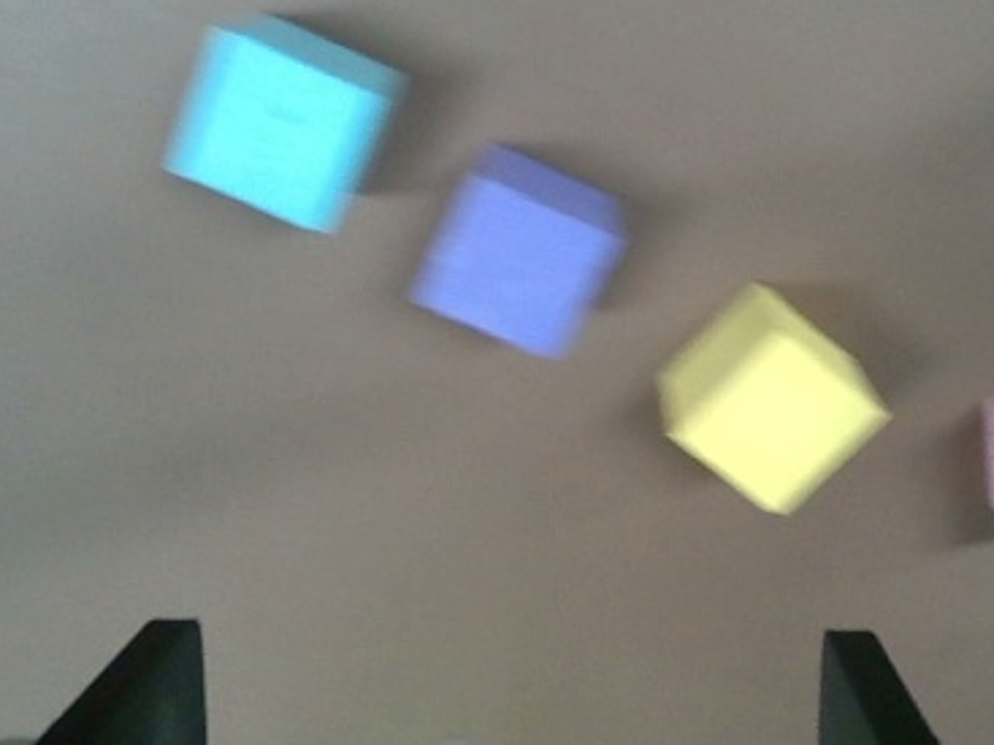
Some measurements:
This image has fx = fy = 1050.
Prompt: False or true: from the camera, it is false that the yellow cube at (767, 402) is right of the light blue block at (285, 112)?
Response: false

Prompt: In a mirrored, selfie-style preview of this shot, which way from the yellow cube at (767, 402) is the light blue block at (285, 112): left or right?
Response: right

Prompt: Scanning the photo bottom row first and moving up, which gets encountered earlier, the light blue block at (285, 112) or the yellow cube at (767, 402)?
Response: the yellow cube

